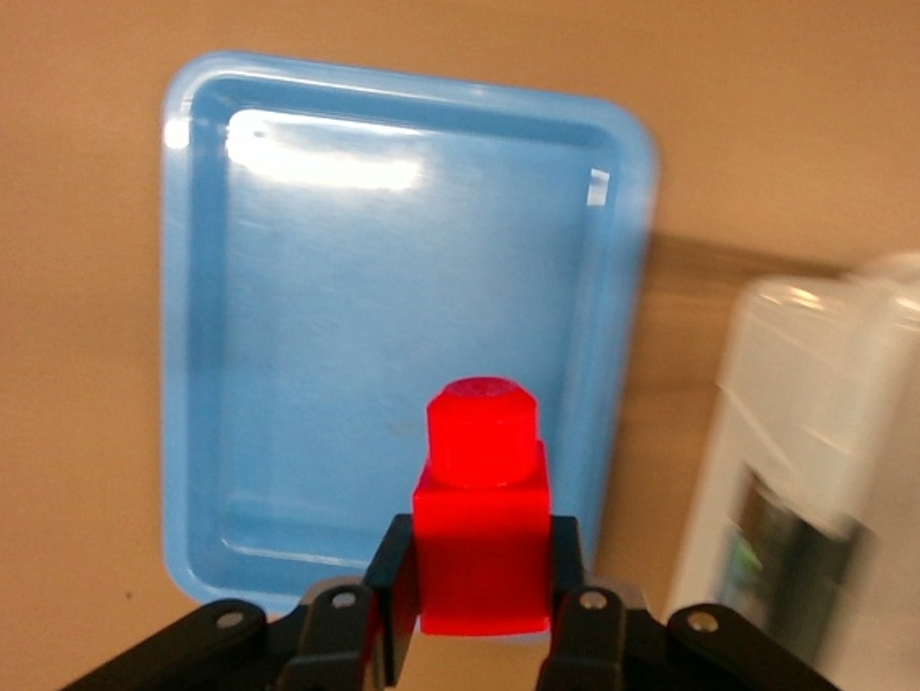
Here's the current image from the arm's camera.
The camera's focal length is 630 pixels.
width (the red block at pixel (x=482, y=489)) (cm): 3.0
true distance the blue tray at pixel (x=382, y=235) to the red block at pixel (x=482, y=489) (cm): 26.2
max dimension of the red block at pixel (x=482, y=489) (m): 0.059
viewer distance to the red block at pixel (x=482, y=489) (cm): 13.9
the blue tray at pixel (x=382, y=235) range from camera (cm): 37.2
